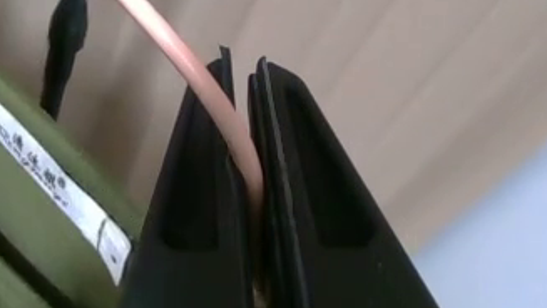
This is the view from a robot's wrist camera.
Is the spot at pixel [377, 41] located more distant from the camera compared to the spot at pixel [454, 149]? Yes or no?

No

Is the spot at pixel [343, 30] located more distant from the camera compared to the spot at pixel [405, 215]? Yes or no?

No

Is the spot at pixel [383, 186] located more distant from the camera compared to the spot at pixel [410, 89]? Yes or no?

Yes

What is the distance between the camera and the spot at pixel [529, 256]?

906mm

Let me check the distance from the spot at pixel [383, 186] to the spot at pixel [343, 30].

352mm

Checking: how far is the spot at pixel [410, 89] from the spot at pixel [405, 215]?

322mm

